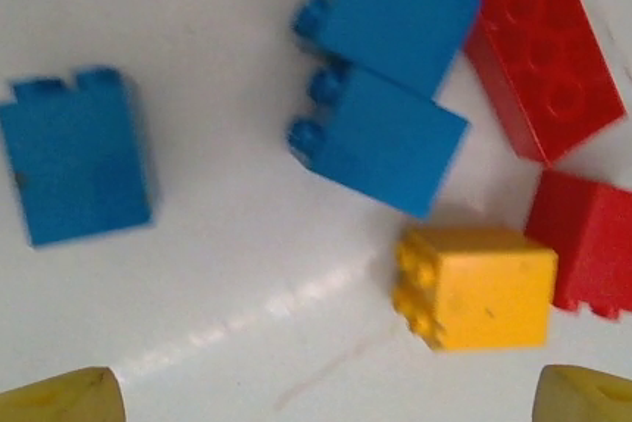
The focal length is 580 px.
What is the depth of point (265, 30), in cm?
17.9
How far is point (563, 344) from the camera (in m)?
0.221
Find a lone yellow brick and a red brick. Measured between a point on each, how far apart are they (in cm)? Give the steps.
Lone yellow brick: pixel (478, 290), depth ≈ 17.5 cm
Red brick: pixel (600, 243), depth ≈ 18.0 cm
Difference in the image plane ≈ 4.2 cm
Depth difference = 18.0 − 17.5 = 0.5 cm
Straight-line distance = √(difference in the image plane² + depth difference²) = √(4.2² + 0.5²) = 4.2 cm
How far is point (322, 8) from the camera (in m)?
0.154
